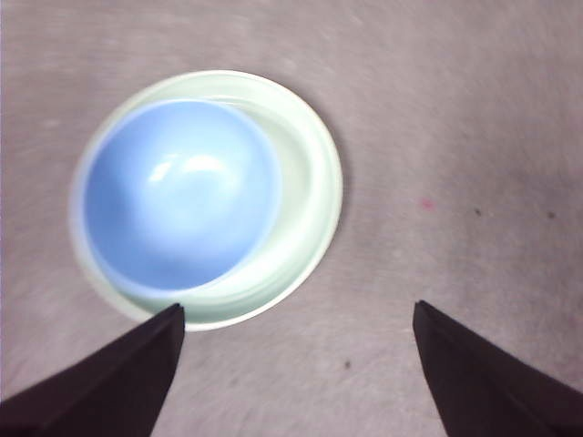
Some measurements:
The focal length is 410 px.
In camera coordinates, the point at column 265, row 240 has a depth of 31.7 centimetres.
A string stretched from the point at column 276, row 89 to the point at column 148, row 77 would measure 12.4 centimetres.
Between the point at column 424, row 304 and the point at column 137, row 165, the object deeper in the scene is the point at column 137, row 165.
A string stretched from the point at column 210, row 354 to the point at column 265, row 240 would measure 9.3 centimetres.
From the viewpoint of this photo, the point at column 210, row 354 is 30.3 centimetres away.
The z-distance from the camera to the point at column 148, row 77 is 36.8 centimetres.
